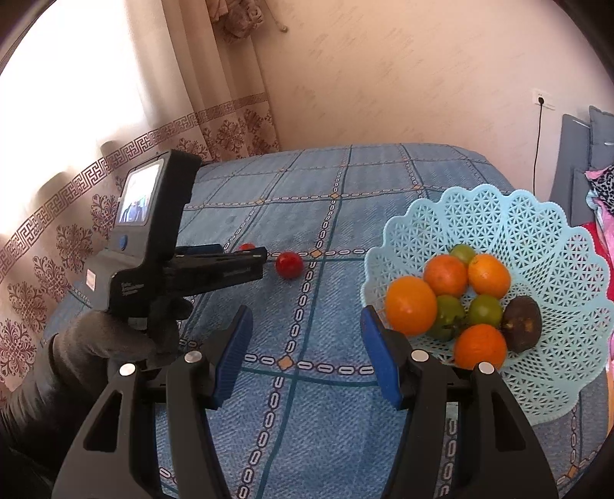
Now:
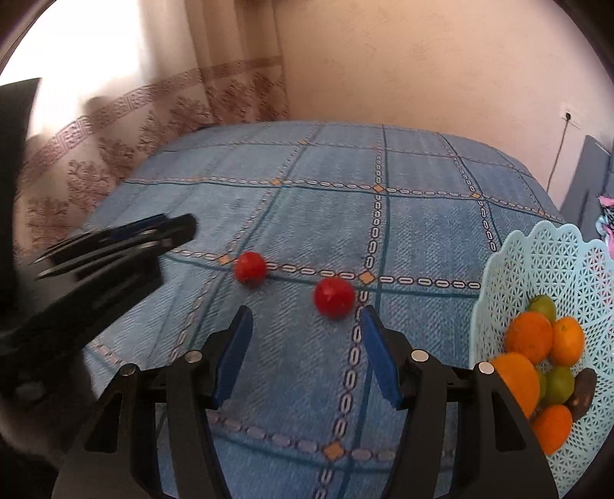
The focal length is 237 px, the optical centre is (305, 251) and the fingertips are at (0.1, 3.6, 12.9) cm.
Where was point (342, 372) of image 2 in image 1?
[294, 311]
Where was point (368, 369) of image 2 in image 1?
[311, 308]
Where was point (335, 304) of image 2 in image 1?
[287, 267]
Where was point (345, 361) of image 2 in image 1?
[296, 304]
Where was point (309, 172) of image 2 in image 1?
[284, 191]
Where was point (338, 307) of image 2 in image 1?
[289, 269]
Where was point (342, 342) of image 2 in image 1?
[295, 293]
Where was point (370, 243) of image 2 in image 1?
[320, 232]
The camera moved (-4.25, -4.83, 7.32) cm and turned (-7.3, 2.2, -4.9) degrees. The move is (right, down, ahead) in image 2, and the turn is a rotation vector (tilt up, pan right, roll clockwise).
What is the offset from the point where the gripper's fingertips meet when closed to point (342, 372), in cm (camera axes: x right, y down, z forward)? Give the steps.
In image 1: (294, 311)
Lens distortion: too large to triangulate
Estimated depth ≈ 12.7 cm
Right of the camera ≈ 2.2 cm
Down from the camera ≈ 7.3 cm
From the fingertips = (right, down, depth) − fingertips = (2.2, 7.3, 12.7) − (0.1, 3.6, 12.9) = (2.1, 3.7, -0.2) cm
If I closed now, would that point be between the fingertips? no
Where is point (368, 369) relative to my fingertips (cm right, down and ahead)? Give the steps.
In image 1: (311, 308)
Lens distortion: too large to triangulate
Estimated depth ≈ 12.5 cm
Right of the camera ≈ 3.7 cm
Down from the camera ≈ 7.0 cm
From the fingertips = (right, down, depth) − fingertips = (3.7, 7.0, 12.5) − (0.1, 3.6, 12.9) = (3.6, 3.4, -0.4) cm
If I closed now, would that point be between the fingertips? no
